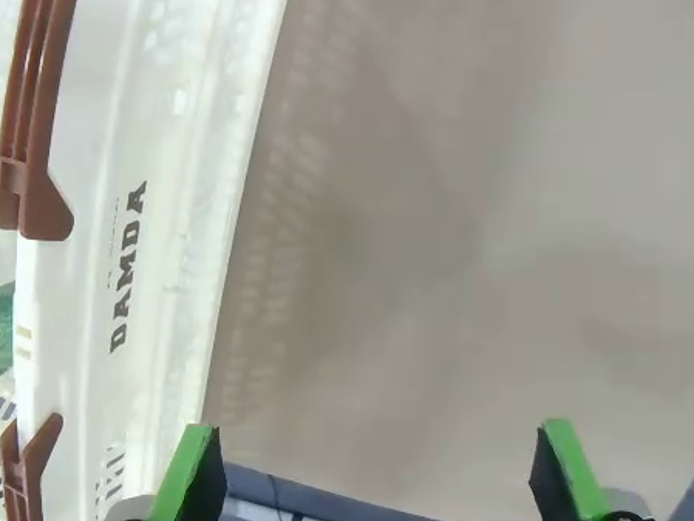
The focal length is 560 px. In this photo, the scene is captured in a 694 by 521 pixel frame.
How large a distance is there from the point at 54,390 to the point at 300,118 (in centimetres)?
20.7

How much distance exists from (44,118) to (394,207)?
222mm

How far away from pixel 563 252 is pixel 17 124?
287mm

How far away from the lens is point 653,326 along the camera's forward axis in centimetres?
31.8

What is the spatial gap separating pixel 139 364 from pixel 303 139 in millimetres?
156

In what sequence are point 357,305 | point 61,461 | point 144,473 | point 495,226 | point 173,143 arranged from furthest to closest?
point 357,305, point 495,226, point 144,473, point 173,143, point 61,461

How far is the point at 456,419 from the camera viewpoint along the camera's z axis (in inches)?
13.86

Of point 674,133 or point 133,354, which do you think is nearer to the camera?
point 133,354

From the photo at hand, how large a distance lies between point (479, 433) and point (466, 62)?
0.763 ft

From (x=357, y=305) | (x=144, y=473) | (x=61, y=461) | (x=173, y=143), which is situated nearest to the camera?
(x=61, y=461)

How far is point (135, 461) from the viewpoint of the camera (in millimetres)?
268

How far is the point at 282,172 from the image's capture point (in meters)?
0.327

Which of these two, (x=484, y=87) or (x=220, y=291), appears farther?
(x=220, y=291)

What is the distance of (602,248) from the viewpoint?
311 millimetres

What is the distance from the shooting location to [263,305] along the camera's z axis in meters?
0.350

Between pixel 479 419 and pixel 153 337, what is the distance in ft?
0.697

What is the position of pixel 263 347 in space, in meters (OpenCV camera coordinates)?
(-0.054, 0.056, 0.357)

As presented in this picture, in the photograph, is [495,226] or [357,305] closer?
[495,226]

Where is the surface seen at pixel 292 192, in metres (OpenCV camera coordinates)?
(-0.032, -0.040, 0.329)

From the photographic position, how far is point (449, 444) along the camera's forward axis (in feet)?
1.172

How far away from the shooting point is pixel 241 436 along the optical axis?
1.238ft

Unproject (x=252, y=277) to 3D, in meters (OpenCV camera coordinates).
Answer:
(-0.059, 0.010, 0.346)

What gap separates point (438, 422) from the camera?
35.4cm
